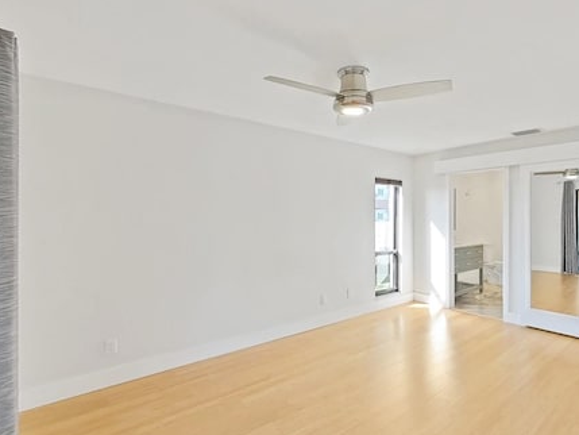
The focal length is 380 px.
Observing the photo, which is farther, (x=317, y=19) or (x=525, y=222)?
(x=525, y=222)

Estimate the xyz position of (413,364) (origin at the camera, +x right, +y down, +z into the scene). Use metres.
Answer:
(1.19, 1.38, 3.45)

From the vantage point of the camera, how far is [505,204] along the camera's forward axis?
460 cm

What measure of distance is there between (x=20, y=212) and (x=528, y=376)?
4218 millimetres

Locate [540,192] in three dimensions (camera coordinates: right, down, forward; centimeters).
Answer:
(320, -32, 441)

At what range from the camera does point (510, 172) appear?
15.0 ft

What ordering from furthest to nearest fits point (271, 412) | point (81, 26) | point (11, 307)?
point (271, 412) → point (81, 26) → point (11, 307)

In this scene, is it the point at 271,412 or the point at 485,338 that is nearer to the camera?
the point at 271,412

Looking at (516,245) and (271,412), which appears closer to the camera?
(271,412)

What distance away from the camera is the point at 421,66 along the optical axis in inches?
97.4

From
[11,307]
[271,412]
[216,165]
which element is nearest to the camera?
[11,307]

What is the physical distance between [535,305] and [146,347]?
14.5ft

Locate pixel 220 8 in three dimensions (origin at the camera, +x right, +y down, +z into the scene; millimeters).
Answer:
(-332, -1050, 1943)

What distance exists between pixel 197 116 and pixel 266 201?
1128 millimetres

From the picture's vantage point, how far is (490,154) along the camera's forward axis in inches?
184

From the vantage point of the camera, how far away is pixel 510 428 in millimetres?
2312

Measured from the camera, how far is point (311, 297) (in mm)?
4673

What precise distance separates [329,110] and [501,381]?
2.84 metres

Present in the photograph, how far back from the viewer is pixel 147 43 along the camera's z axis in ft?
7.91

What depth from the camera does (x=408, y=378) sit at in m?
3.14

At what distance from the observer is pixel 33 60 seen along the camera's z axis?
109 inches

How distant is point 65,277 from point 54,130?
1.13 m

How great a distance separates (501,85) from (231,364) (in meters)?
3.39
